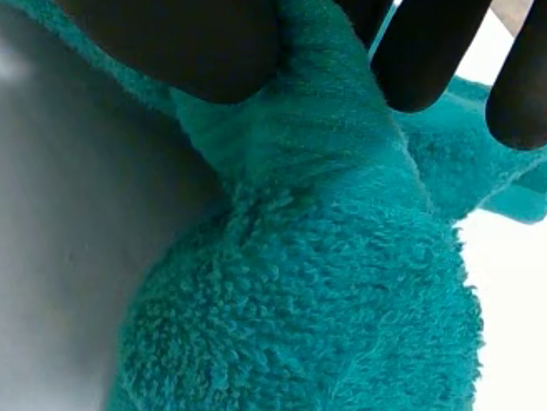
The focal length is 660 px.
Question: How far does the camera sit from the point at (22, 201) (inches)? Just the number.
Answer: 6.3

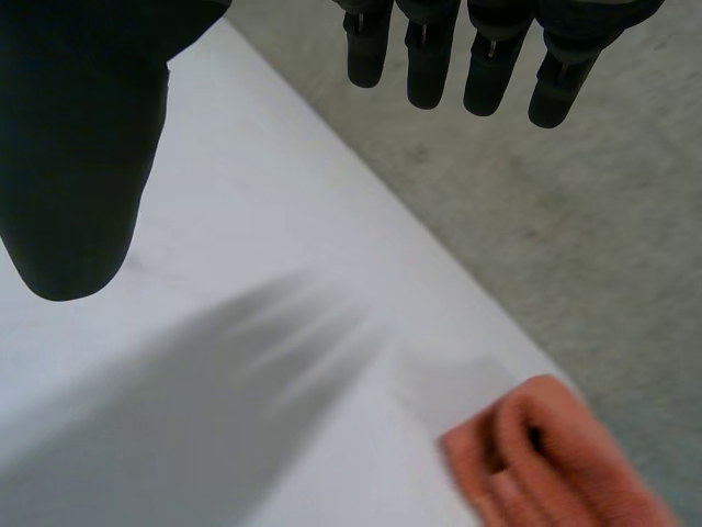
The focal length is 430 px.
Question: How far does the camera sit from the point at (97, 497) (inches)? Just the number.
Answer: 6.1

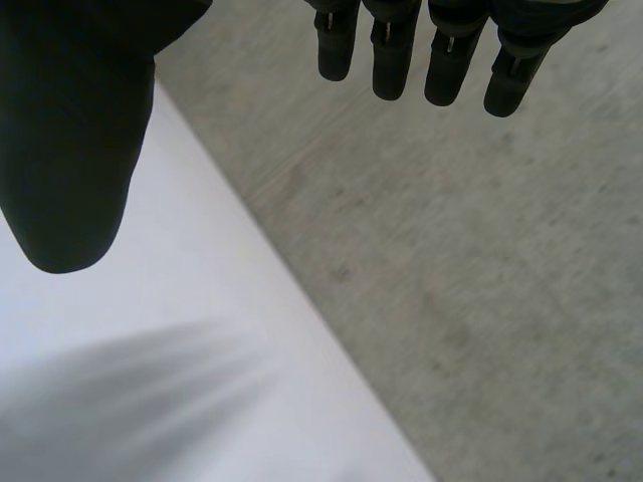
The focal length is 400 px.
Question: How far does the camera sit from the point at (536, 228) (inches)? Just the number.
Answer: 22.4

